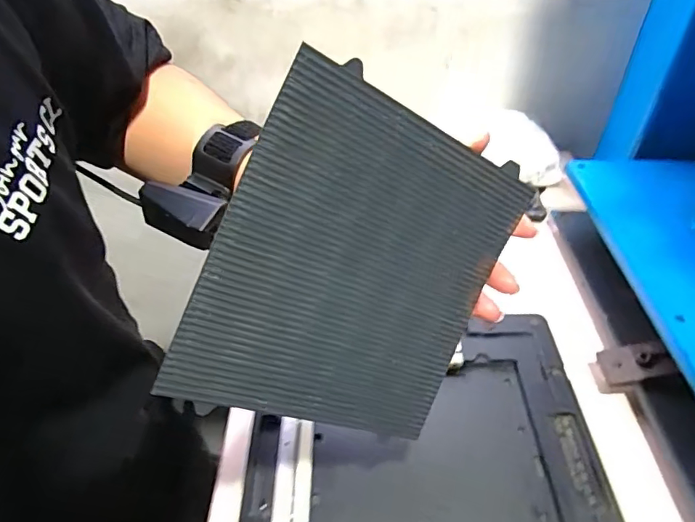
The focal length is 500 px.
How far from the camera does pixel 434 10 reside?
70.1 centimetres

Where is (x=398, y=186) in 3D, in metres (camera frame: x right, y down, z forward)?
(0.029, -0.043, 0.285)

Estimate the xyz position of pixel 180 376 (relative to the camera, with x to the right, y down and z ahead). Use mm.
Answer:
(-86, 60, 257)

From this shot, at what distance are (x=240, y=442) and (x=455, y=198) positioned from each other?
0.31 m

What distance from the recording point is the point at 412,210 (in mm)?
296

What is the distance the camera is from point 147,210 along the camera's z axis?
1.129 feet

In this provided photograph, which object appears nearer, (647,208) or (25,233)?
(25,233)

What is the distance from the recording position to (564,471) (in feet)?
1.27

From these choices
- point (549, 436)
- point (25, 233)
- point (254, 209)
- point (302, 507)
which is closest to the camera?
point (25, 233)

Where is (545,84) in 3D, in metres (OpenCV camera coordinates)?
(0.295, -0.262, 0.739)

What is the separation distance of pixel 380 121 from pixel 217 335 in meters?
0.14

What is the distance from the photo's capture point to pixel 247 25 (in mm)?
709

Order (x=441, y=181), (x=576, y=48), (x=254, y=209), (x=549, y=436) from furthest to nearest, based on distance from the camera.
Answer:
1. (x=576, y=48)
2. (x=549, y=436)
3. (x=441, y=181)
4. (x=254, y=209)

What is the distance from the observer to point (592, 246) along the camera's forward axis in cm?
63.3

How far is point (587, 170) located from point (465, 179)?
39.3 centimetres

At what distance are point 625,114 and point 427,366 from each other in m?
0.55

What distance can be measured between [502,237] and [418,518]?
0.707ft

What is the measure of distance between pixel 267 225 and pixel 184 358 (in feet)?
0.27

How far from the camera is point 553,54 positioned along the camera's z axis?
71.6 cm

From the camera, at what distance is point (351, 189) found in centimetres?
27.4

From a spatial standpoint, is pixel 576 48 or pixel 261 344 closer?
pixel 261 344

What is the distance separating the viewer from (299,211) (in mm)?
265

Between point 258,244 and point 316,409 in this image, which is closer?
point 258,244
